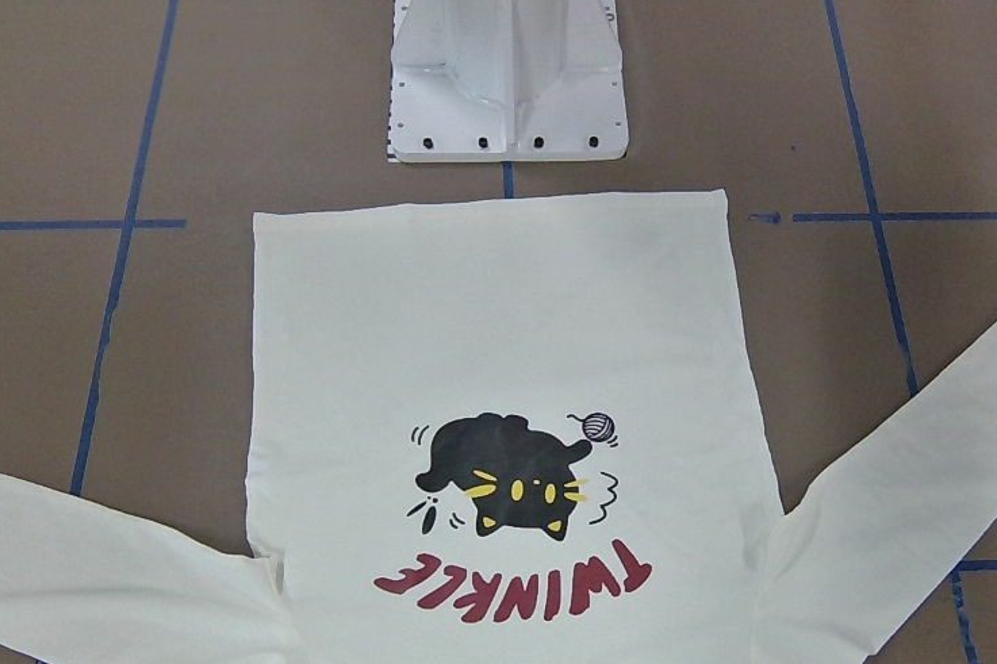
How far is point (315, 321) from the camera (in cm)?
93.3
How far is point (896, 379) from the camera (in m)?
0.939
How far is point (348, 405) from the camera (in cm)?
88.9
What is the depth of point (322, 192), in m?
1.008
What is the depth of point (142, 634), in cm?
79.7
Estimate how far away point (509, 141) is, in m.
1.010
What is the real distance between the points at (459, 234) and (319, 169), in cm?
17.7
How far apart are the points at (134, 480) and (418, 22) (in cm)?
56.4
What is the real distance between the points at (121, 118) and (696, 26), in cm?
67.2
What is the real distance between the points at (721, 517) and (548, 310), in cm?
27.3
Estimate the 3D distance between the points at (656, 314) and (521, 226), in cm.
17.3
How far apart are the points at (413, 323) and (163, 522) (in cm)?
29.9
